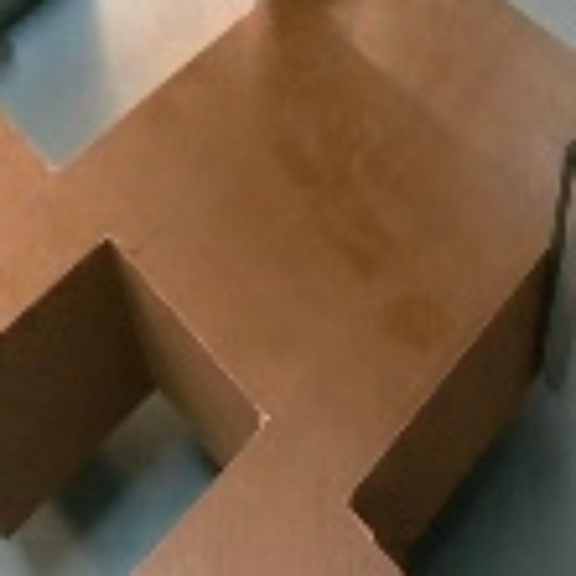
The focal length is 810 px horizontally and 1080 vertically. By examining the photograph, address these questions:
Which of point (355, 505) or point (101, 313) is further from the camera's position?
point (101, 313)

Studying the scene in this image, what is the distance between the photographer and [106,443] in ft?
0.511

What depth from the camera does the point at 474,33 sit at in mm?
142

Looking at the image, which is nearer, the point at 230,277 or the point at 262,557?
the point at 262,557

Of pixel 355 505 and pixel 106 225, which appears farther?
pixel 106 225

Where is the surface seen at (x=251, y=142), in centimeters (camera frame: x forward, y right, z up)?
(13.5, -0.5, 1.7)

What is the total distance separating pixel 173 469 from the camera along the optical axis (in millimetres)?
151

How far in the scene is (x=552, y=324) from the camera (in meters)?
0.127

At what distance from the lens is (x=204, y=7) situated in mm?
215

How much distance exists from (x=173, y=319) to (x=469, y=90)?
5.7cm

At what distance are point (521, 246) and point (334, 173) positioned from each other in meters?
0.031

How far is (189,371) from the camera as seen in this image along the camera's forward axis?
0.414 feet

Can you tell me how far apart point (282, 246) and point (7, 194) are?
1.74 inches

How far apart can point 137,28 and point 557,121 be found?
119 mm

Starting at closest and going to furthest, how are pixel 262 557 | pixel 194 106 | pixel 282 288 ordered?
pixel 262 557, pixel 282 288, pixel 194 106

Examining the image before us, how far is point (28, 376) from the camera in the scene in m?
0.127

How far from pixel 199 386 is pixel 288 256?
20 mm

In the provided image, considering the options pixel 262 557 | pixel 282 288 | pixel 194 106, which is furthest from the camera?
pixel 194 106

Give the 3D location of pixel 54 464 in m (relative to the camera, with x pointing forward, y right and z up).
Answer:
(0.139, -0.038, -0.022)

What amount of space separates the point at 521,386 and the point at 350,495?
4.6 cm

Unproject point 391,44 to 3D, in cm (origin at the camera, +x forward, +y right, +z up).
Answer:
(14.3, 1.8, 3.2)

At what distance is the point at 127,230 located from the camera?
0.128 meters

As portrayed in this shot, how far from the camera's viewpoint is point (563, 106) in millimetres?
132
